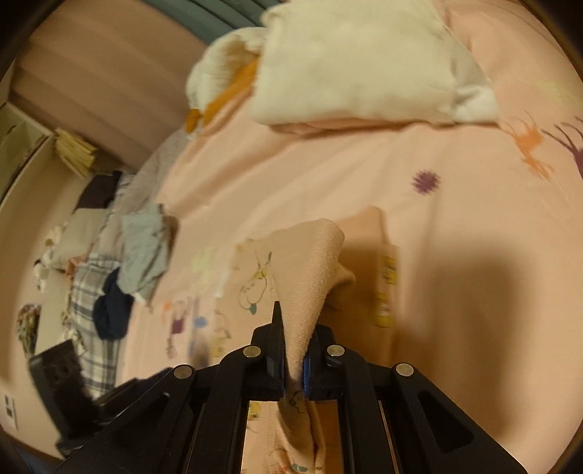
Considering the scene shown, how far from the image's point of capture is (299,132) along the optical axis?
28.3 centimetres

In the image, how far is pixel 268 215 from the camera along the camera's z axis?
0.916ft

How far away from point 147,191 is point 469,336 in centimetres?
115.5

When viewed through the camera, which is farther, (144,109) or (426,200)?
(144,109)

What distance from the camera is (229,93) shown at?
0.344 meters

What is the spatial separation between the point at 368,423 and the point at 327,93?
0.255 m

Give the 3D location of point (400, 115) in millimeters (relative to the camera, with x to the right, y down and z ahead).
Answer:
(106, -130, 169)

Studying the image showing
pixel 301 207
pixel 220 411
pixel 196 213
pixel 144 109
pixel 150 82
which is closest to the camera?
pixel 220 411

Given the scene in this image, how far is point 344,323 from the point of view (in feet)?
0.473

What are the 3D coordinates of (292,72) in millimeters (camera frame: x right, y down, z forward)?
(1, -203, 197)

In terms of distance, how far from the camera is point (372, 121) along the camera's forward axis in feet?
0.661

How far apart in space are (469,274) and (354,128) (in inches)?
8.39

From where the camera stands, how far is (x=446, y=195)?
0.452ft

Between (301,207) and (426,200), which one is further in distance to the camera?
(301,207)

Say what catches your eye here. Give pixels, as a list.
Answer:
- peach garment (310, 263)

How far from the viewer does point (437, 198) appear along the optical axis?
143mm

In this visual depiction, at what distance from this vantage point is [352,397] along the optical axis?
54 millimetres

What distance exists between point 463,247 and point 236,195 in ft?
1.127
